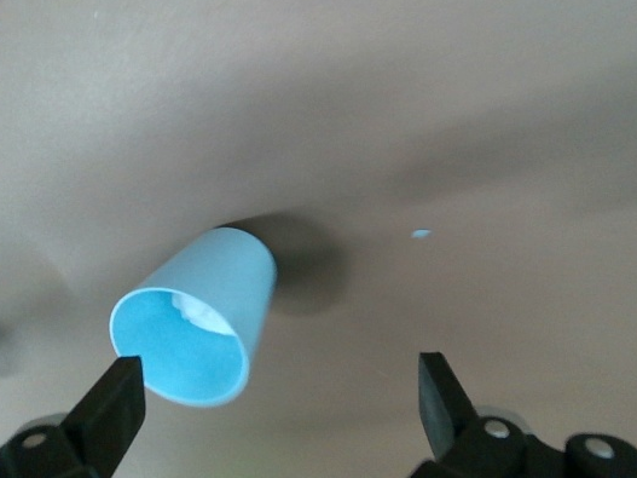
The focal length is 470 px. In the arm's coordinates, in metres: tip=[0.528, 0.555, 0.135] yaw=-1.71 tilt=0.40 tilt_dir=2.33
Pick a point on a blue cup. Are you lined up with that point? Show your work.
Blue cup: pixel (200, 362)
Going straight down, the gripper lands at: (349, 204)
Gap right in the picture ≈ -0.066 m
Gap up in the picture ≈ -0.066 m
Picture right, in the arm's axes = (cos(yaw), sin(yaw)) = (cos(-1.71), sin(-1.71)) = (-0.139, -0.990)
Picture up, in the arm's axes = (-sin(yaw), cos(yaw)) = (0.990, -0.139)
Move = gap right × picture right + gap up × picture up = -0.066 × (-0.139, -0.990) + (-0.066) × (0.990, -0.139) = (-0.056, 0.075) m
New position = tip + move = (0.528, 0.555) + (-0.056, 0.075) = (0.472, 0.630) m
Distance to move = √((-0.056)² + 0.075²) = 0.094 m
Lined up (within 0.02 m)? 0.094 ≥ 0.02, so no
